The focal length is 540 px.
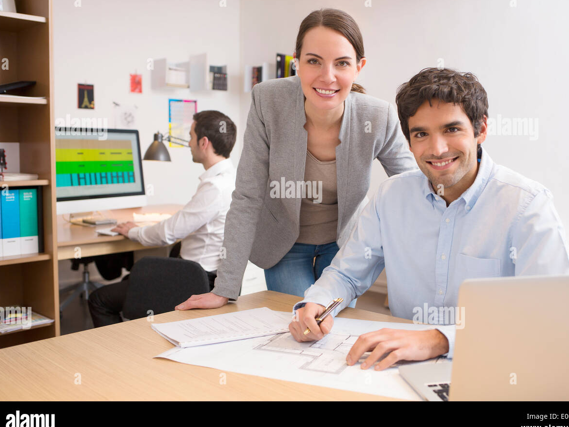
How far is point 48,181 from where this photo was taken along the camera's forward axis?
8.18 feet

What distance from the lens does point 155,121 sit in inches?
187

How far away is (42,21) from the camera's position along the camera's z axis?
2420mm

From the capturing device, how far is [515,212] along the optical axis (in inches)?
47.8

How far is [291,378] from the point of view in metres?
0.95

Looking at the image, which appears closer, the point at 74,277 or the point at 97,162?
the point at 97,162

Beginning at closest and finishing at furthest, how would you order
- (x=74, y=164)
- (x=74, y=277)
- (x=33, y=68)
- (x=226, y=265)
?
(x=226, y=265) < (x=33, y=68) < (x=74, y=164) < (x=74, y=277)

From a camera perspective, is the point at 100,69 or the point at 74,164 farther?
the point at 100,69

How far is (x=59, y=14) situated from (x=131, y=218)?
1786 millimetres

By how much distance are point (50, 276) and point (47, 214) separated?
292 mm

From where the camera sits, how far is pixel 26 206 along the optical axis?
8.24 ft

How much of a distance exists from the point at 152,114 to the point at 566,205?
332 centimetres

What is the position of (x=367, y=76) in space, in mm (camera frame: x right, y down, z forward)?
(688, -1136, 4446)

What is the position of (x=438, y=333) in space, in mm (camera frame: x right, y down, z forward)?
(293, 230, 1022)

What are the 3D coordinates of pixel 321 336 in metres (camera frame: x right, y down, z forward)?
(0.08, 0.26, 1.12)

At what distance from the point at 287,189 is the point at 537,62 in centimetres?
253

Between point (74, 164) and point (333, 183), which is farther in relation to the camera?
point (74, 164)

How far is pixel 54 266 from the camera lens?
255 cm

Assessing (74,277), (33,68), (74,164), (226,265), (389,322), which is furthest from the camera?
(74,277)

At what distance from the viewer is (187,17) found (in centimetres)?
493

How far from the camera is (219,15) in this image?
5.25 metres

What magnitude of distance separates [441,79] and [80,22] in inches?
143

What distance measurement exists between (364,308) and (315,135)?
2.67 metres
